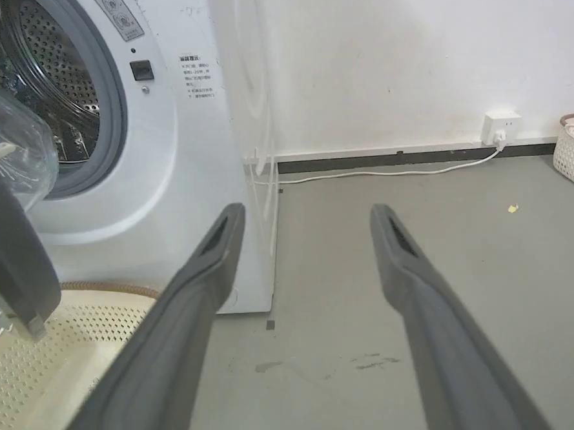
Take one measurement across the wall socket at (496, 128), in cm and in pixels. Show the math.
Real size ≈ 10.2 cm
Edge pixels: (483, 128), (518, 128)
Size in the image = 518 - 483 = 35 px
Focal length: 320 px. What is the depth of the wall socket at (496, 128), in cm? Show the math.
Distance = focal length × real size / size in the image = 320 × 10.2 / 35 = 93.3 cm
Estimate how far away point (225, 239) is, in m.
0.095
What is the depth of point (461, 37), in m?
0.814
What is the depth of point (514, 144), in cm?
99.0
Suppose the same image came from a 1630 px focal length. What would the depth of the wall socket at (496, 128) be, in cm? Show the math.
Distance = focal length × real size / size in the image = 1630 × 10.2 / 35 = 475.0 cm
